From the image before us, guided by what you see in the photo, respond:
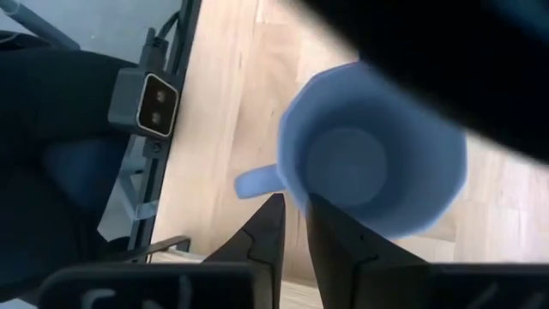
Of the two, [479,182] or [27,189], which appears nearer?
[479,182]

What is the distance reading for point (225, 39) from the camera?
260 millimetres

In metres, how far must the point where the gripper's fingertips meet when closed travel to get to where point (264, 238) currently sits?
0.04

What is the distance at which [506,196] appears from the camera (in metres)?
0.21

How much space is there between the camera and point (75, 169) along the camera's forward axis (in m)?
0.59

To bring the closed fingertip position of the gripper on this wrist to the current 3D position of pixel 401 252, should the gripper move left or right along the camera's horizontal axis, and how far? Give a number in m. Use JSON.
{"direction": "right", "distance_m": 0.018}

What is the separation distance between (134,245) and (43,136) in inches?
18.60

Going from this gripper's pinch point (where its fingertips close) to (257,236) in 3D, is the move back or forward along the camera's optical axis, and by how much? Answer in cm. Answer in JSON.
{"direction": "back", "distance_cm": 4.0}

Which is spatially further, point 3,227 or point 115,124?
point 3,227

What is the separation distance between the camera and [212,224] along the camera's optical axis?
23.5cm

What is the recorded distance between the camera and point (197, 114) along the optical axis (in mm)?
252

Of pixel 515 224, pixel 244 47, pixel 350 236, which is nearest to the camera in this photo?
pixel 350 236

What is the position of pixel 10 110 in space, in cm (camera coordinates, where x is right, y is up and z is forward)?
(-49.3, 8.7, 51.3)

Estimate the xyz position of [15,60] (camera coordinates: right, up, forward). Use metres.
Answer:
(-0.485, 0.180, 0.514)

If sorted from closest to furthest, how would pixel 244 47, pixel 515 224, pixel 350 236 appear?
pixel 350 236 < pixel 515 224 < pixel 244 47

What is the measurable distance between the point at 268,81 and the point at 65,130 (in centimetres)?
52.0

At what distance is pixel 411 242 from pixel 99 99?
59.0 cm

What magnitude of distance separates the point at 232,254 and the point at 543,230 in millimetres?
251

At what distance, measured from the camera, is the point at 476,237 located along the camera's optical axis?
0.21 metres

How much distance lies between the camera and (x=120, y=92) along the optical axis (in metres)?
0.21

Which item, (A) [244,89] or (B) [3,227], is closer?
(A) [244,89]

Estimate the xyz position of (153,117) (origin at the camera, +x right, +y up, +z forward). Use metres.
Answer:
(-0.096, 0.032, 0.219)

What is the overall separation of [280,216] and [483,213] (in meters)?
0.20

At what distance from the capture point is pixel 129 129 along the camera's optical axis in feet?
0.68

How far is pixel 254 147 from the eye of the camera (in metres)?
0.24

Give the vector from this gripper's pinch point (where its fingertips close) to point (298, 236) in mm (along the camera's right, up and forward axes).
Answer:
(9, -46, 115)
